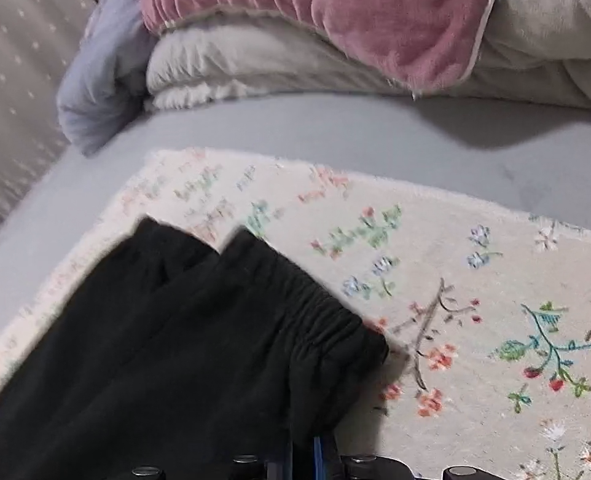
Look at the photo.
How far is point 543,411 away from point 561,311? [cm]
About 3.5 centimeters, straight-line.
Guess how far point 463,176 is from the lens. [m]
I'd estimate 0.201 meters.
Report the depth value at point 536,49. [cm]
Looks like 17.1 centimeters.
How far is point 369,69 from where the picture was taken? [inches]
About 11.3 inches.
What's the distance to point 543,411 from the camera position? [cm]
It's roughly 11.1 centimeters from the lens.
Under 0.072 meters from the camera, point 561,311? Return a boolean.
False
